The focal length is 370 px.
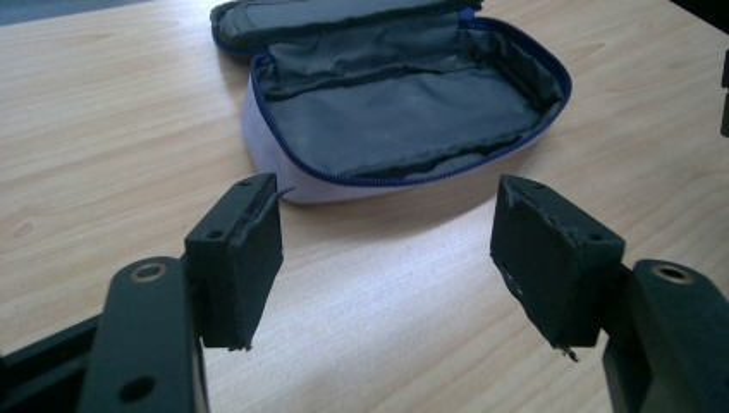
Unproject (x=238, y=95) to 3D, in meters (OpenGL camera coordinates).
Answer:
(-0.093, 0.082, -0.273)

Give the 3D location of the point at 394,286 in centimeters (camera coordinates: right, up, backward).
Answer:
(1.6, -4.4, -20.6)

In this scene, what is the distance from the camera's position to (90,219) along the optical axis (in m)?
0.21

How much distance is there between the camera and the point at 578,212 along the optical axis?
8.5 centimetres

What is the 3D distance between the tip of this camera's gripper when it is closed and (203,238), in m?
0.05

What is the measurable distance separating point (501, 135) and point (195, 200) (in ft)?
0.67

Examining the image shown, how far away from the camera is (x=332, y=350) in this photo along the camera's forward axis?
185 mm

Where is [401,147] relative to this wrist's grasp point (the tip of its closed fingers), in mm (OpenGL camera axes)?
(20, 35, -143)

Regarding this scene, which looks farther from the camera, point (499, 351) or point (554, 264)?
point (499, 351)

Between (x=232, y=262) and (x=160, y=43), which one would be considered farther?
(x=160, y=43)

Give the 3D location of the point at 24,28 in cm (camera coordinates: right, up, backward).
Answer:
(-26.3, 13.8, -28.8)

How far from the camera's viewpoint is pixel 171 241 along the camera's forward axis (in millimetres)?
207

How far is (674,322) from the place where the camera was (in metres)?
0.06

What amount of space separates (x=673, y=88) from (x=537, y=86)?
0.16 metres

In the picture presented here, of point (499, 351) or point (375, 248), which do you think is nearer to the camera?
point (499, 351)

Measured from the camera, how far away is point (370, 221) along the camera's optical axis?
227 millimetres

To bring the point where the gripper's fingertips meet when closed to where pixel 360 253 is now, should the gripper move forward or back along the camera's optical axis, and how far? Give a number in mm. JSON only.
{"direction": "forward", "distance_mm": 107}

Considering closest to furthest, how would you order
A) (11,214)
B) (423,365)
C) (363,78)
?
(423,365)
(11,214)
(363,78)

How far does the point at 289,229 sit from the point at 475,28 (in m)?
0.22

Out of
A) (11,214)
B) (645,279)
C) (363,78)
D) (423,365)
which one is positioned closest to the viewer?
(645,279)

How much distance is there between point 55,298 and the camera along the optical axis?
0.18m

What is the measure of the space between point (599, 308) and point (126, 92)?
30.5 centimetres

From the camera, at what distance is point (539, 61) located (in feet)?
0.89

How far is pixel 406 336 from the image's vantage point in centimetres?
19.2

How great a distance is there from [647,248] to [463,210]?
120 mm

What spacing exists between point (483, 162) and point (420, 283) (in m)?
0.08

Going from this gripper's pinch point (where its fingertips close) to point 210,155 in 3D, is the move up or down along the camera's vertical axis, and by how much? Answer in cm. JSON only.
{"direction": "up", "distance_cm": 2.8}
